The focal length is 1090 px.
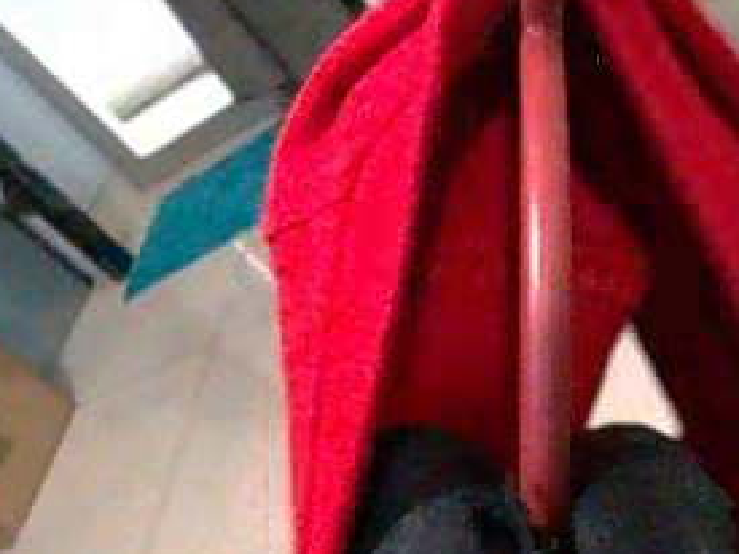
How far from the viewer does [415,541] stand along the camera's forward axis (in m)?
0.07

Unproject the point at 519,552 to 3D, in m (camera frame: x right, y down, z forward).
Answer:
(0.010, 0.018, 0.071)

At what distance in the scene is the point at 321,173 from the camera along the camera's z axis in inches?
4.50

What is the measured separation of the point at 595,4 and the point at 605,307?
2.9cm

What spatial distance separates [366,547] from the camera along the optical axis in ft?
0.27

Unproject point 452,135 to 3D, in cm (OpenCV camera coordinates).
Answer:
(0.8, -1.4, 10.6)

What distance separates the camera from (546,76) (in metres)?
0.10

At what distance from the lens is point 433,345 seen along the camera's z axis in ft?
0.33

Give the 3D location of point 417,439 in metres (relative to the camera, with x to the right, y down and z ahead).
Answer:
(0.004, 0.014, 0.090)

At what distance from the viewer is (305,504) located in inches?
3.73

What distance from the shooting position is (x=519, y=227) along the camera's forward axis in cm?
9.7

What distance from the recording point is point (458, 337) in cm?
10.2

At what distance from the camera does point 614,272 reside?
0.11 meters
